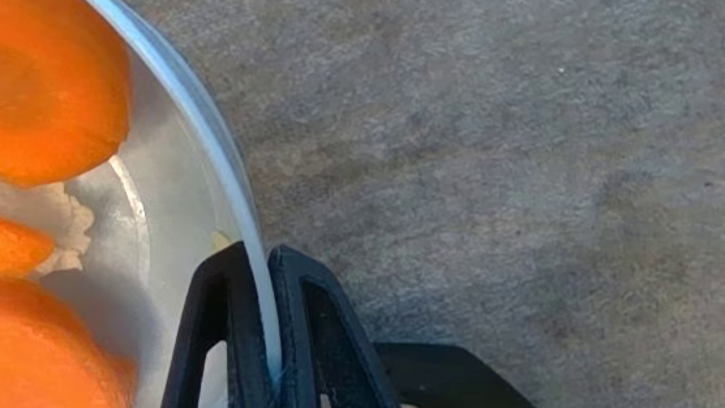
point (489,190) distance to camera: 75.7 cm.
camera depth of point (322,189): 76.1 cm.
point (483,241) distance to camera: 76.9 cm.
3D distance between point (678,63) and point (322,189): 29.4 cm.
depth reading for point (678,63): 72.4 cm.
